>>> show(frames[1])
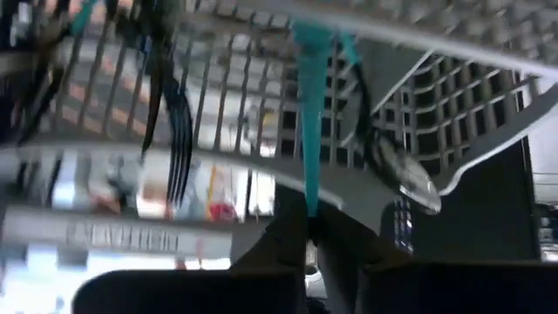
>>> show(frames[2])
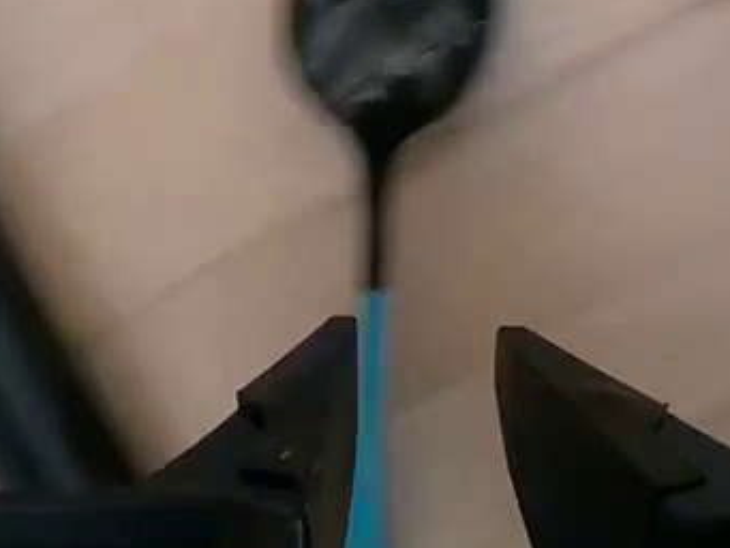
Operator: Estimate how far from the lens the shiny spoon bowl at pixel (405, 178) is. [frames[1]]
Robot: 0.161 meters
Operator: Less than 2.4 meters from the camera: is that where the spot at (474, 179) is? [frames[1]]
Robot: yes
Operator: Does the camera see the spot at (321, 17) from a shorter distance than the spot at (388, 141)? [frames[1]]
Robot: yes
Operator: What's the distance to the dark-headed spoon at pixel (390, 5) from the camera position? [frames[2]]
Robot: 0.128 meters
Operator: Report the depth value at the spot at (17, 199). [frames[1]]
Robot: 0.121 meters
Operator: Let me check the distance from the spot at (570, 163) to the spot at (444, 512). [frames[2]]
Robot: 0.077 meters
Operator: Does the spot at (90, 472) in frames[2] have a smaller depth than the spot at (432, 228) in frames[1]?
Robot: yes
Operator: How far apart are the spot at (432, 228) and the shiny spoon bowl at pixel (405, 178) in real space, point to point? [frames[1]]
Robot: 1.013 meters
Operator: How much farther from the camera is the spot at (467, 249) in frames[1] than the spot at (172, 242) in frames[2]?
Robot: 0.850 meters
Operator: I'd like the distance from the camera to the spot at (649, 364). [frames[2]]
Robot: 0.140 meters
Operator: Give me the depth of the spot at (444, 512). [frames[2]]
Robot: 0.148 meters
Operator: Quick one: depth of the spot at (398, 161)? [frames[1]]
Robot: 0.162 meters
